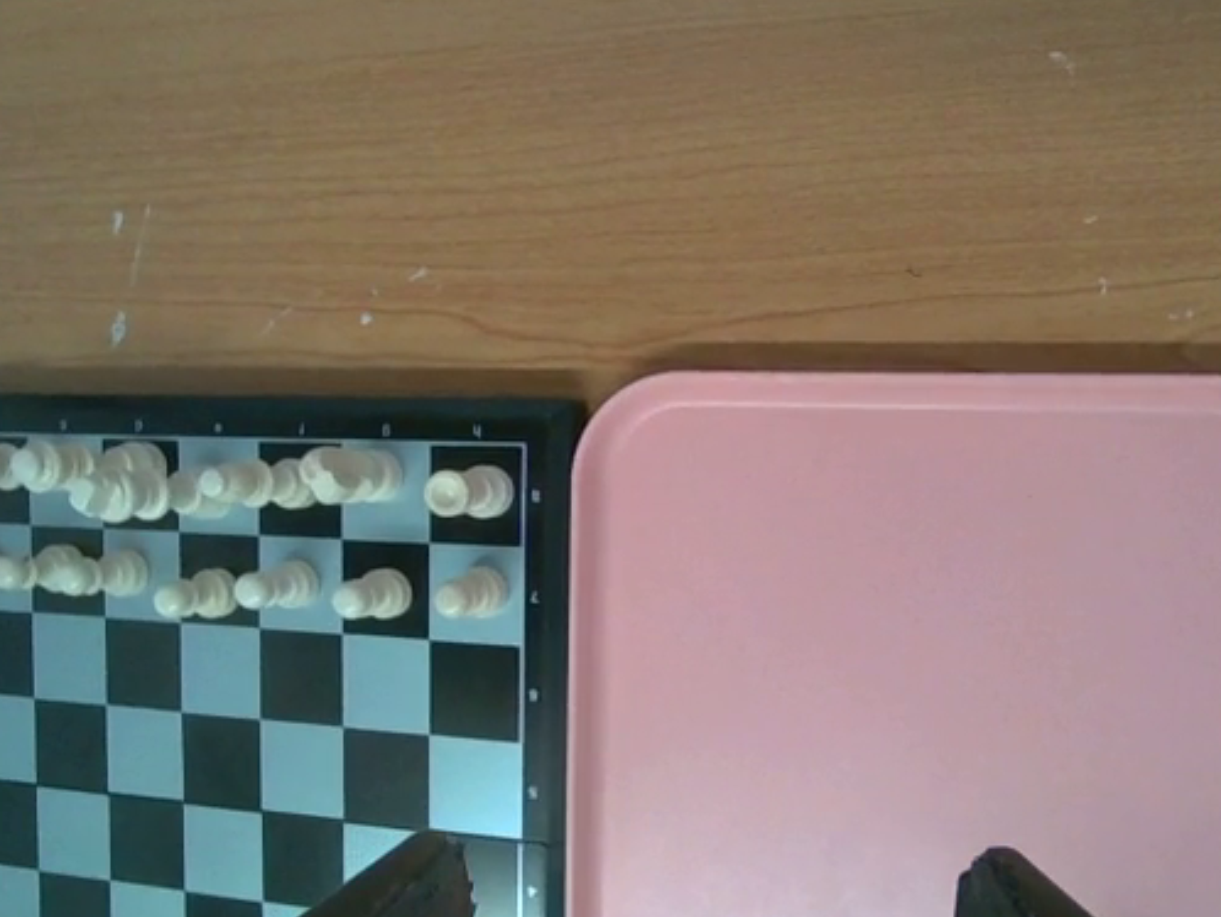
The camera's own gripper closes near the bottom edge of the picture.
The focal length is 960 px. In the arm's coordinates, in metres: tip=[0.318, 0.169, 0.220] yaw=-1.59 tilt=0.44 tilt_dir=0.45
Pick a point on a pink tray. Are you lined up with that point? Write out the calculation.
Pink tray: pixel (901, 624)
Going straight down, the gripper lands at: (864, 625)
Offset right in the image ~ 0.011 m
Offset up in the image ~ 0.000 m
Image right, in the arm's axes = (cos(yaw), sin(yaw)) = (cos(-1.59), sin(-1.59)) = (-0.019, -1.000)
Image up, in the arm's axes = (-sin(yaw), cos(yaw)) = (1.000, -0.019)
Move = offset right * image right + offset up * image up = 0.011 * (-0.019, -1.000) + 0.000 * (1.000, -0.019) = (0.000, -0.011) m
New position = tip + move = (0.318, 0.169) + (0.000, -0.011) = (0.318, 0.158) m
Length of the move = sqrt(0.000**2 + (-0.011)**2) = 0.011 m
Lined up (within 0.02 m)? 0.011 < 0.02, so yes
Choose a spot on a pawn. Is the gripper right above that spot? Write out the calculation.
Pawn: pixel (378, 594)
Going straight down, the gripper lands at: (864, 625)
Offset right in the image ~ -0.148 m
Offset up in the image ~ 0.008 m
Image right, in the arm's axes = (cos(yaw), sin(yaw)) = (cos(-1.59), sin(-1.59)) = (-0.019, -1.000)
Image up, in the arm's axes = (-sin(yaw), cos(yaw)) = (1.000, -0.019)
Move = offset right * image right + offset up * image up = -0.148 * (-0.019, -1.000) + 0.008 * (1.000, -0.019) = (0.011, 0.148) m
New position = tip + move = (0.318, 0.169) + (0.011, 0.148) = (0.329, 0.317) m
Length of the move = sqrt(0.011**2 + 0.148**2) = 0.148 m
Lined up (within 0.02 m)? 0.148 >= 0.02, so no
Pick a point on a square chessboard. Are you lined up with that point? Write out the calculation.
Square chessboard: pixel (150, 788)
Going straight down, the gripper lands at: (864, 625)
Offset right in the image ~ -0.248 m
Offset up in the image ~ -0.065 m
Image right, in the arm's axes = (cos(yaw), sin(yaw)) = (cos(-1.59), sin(-1.59)) = (-0.019, -1.000)
Image up, in the arm's axes = (-sin(yaw), cos(yaw)) = (1.000, -0.019)
Move = offset right * image right + offset up * image up = -0.248 * (-0.019, -1.000) + (-0.065) * (1.000, -0.019) = (-0.060, 0.249) m
New position = tip + move = (0.318, 0.169) + (-0.060, 0.249) = (0.258, 0.418) m
Length of the move = sqrt((-0.060)**2 + 0.249**2) = 0.256 m
Lined up (within 0.02 m)? 0.256 >= 0.02, so no
